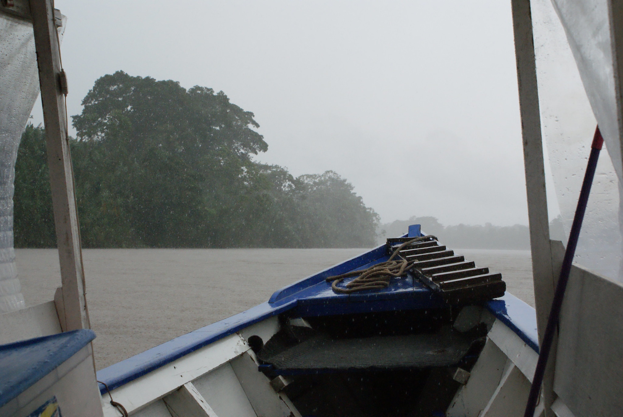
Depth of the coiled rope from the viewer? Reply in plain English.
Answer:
In camera coordinates, the coiled rope has a depth of 3.36 metres.
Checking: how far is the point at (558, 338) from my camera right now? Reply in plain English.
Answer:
From the viewpoint of this photo, the point at (558, 338) is 1.83 metres away.
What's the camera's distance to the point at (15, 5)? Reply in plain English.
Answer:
Relative to the camera, the point at (15, 5) sits at a depth of 1.77 metres.
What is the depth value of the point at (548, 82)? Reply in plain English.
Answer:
The photo places the point at (548, 82) at a depth of 1.83 metres.
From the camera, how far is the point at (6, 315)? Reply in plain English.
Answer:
The point at (6, 315) lies at roughly 1.73 metres from the camera.
